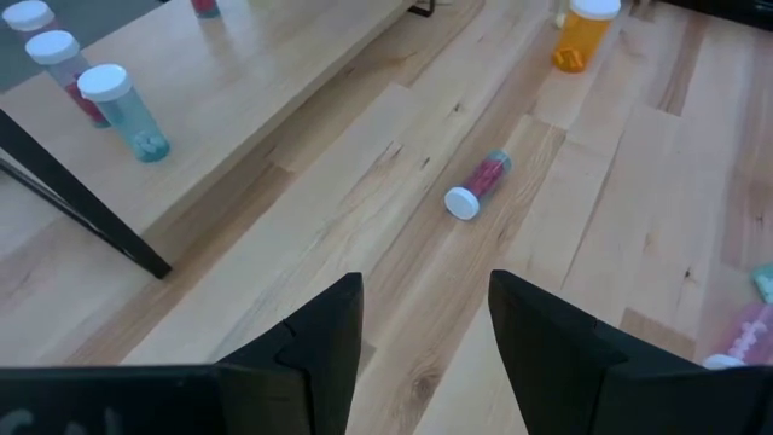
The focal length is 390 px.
Prompt: Along the approach direction, how far is the red bottle at (x=478, y=183) past the fingertips?
Response: 0.201 metres

Prompt: Is the gripper lined up with the red bottle at (x=478, y=183) to within 0.03 metres? Yes or no?
Response: No

